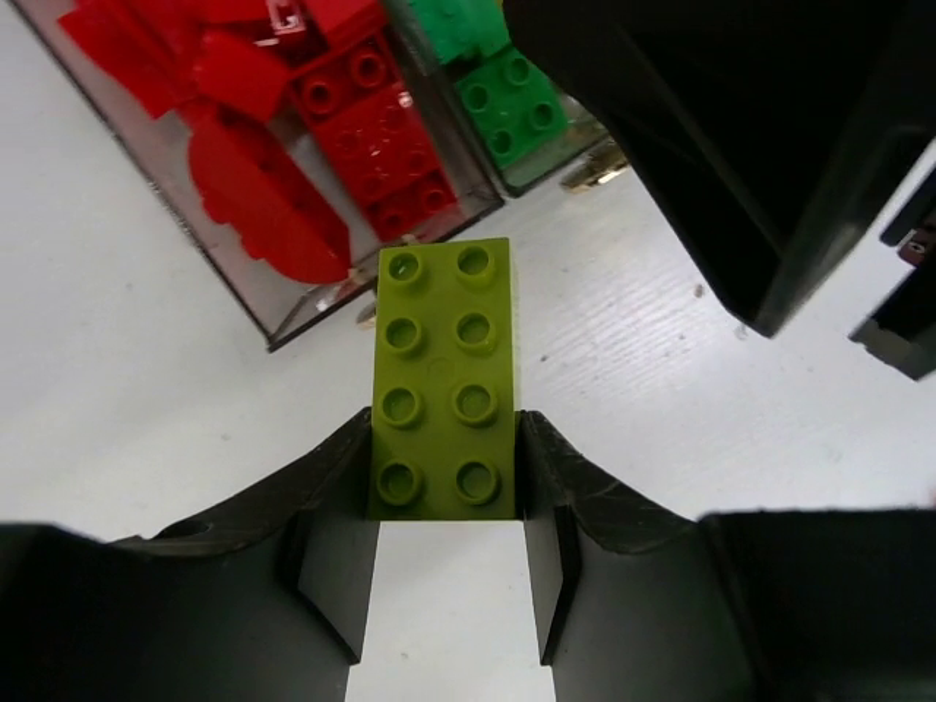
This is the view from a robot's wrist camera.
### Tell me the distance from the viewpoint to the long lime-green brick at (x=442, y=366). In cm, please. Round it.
13

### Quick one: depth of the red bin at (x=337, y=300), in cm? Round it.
17

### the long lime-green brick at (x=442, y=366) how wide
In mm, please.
31

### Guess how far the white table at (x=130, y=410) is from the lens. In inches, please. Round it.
9

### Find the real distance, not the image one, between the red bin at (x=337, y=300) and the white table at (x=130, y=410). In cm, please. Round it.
12

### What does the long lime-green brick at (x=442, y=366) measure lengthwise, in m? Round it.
0.06

